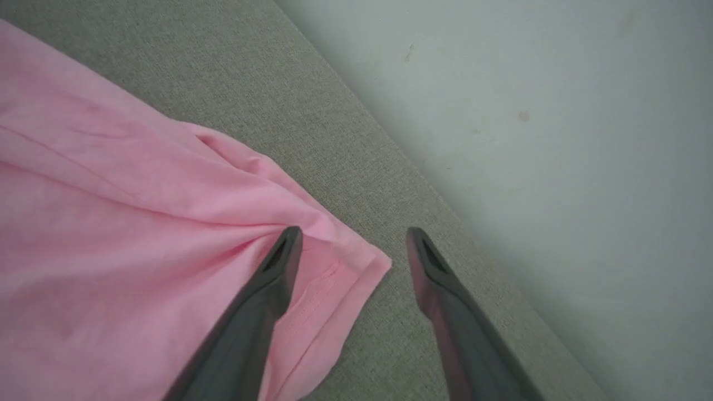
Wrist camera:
- the surface at (217, 131) camera distance (meters): 0.183
- measured distance the surface at (406, 355) to the surface at (306, 323) (meters): 0.070
- farther from lens, the surface at (367, 141) or the surface at (406, 355): surface at (367, 141)
- measured depth of the surface at (616, 297) (meters): 0.243
- camera range to the surface at (306, 323) (meters): 0.162
- distance between the surface at (616, 297) and the surface at (367, 141) (meters): 0.272
- distance from the surface at (315, 364) to the surface at (217, 131) (meters): 0.158
